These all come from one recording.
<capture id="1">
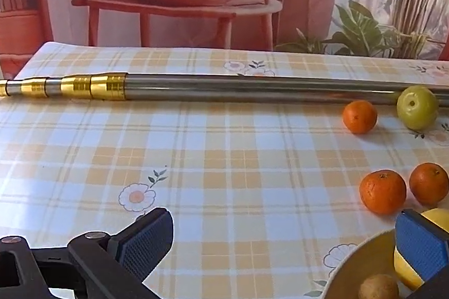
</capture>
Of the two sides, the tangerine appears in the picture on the right.
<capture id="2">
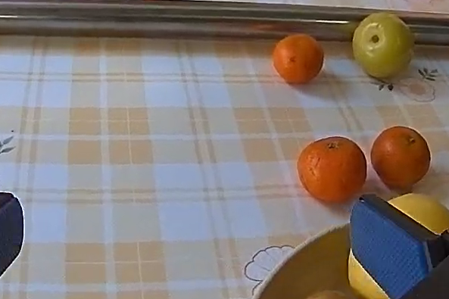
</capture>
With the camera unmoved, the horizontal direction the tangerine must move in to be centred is left.
